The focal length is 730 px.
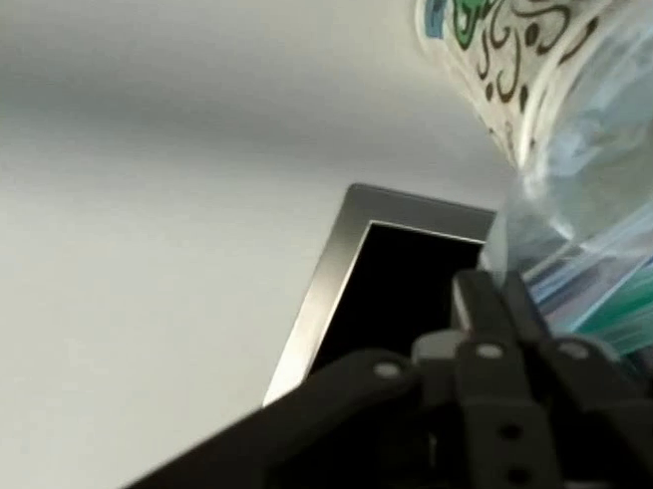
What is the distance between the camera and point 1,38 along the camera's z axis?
10.50 inches

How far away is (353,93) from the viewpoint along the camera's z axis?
1.023 feet

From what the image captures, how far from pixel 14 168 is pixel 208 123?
7.8 cm

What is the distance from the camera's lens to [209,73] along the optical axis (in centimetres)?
29.2

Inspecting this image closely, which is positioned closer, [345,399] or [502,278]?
[345,399]

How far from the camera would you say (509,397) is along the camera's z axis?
0.352 feet

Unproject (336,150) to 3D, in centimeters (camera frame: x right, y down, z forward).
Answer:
(0.5, -4.2, 32.6)

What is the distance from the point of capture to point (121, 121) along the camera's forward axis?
0.967 feet

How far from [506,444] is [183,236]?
0.839 ft

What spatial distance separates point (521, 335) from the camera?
5.30 inches

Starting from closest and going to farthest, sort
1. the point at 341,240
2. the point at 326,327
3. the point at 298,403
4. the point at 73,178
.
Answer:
the point at 298,403 < the point at 73,178 < the point at 341,240 < the point at 326,327

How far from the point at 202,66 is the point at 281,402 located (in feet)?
0.68

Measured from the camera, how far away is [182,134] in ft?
1.00

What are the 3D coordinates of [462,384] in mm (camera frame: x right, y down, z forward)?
(22, 22, 116)

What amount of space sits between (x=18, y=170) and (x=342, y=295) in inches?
6.31

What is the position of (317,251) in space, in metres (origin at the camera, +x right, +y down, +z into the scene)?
(-0.004, 0.003, 0.355)

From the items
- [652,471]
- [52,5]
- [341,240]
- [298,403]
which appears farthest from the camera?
[341,240]

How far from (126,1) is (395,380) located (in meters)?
0.21

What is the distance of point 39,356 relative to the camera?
0.35 m

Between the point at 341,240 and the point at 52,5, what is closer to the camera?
the point at 52,5

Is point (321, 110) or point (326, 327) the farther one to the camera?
point (326, 327)

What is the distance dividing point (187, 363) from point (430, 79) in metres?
0.18

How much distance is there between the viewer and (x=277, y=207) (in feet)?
1.10
